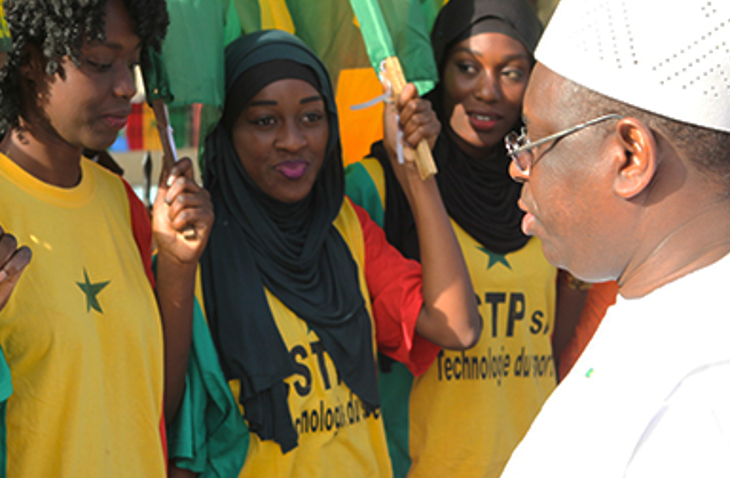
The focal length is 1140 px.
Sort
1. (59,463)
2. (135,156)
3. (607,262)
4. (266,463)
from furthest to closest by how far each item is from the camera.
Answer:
(135,156)
(266,463)
(59,463)
(607,262)

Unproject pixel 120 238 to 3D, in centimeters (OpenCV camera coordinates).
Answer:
(-61, 0, 279)

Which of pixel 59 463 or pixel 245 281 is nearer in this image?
pixel 59 463

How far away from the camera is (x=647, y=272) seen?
1765mm

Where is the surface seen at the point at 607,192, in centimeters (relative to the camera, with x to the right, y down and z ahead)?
(37, -7, 179)

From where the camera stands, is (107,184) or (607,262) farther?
(107,184)

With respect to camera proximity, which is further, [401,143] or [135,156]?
[135,156]

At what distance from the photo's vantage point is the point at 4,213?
2548 mm

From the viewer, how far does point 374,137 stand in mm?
4418

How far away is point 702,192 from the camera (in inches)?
69.0

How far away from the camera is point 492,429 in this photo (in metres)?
3.53

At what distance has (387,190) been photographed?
3720mm

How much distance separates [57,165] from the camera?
8.87 feet

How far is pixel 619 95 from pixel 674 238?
0.75 ft

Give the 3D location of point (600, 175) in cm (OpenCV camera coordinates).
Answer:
(36, -10, 179)

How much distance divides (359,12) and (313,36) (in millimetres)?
372

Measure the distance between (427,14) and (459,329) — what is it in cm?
111

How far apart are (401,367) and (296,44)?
3.48 feet

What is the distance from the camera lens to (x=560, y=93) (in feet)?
6.00

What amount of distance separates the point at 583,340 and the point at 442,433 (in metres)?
0.76

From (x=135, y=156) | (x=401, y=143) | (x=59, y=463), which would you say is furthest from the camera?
(x=135, y=156)

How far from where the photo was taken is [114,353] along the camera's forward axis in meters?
2.58

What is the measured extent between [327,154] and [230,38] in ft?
1.45
